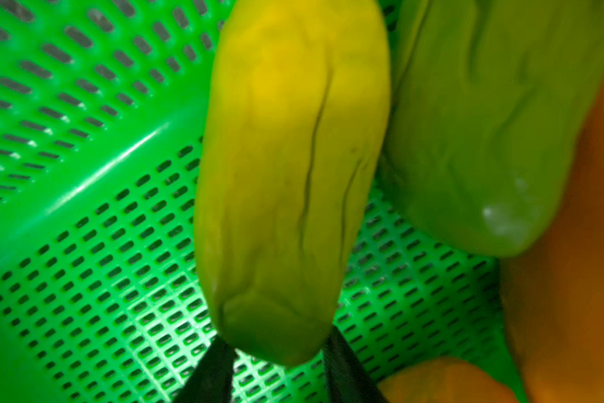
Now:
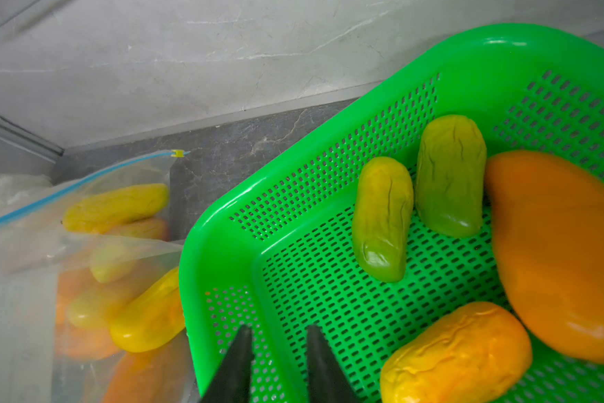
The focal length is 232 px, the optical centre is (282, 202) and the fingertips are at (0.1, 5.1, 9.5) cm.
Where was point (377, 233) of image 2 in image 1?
[261, 268]
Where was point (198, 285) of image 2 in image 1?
out of view
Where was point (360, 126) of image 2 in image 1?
out of view
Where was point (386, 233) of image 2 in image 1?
[291, 271]
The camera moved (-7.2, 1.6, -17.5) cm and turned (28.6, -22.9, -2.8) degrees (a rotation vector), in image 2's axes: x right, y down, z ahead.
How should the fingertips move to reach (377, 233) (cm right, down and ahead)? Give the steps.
Same point in image 1: (261, 268)
Lens distortion: small
Without the rotation = (261, 268) rotated by (-28.6, 22.9, 2.8) degrees = (360, 441)
Disparity in y = 441 - 233 = 208 px
Pixels from centre = 441 - 202 = 239 px
Depth = (focal length · move down - pixels from centre · move ahead) / disparity = (232 · 1.6 - 239 · (-17.5)) / 208 = (371.2 - (-4182.5)) / 208 = 4553.7 / 208 = 21.9 cm
Right of the camera ≈ 9.0 cm
Down from the camera ≈ 2.7 cm
From the fingertips = (right, down, depth) - fingertips = (9.0, 2.7, 21.9) - (0.1, 5.1, 9.5) = (8.9, -2.4, 12.4) cm
Would closing now pinch that exact spot? no
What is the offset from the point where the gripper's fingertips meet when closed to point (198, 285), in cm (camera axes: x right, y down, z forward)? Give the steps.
Same point in image 1: out of view, so can't triangulate
Depth ≈ 22.6 cm
Right of the camera ≈ -8.1 cm
Down from the camera ≈ 7.5 cm
From the fingertips = (right, down, depth) - fingertips = (-8.1, 7.5, 22.6) - (0.1, 5.1, 9.5) = (-8.2, 2.4, 13.1) cm
Would closing now pinch that exact spot? no
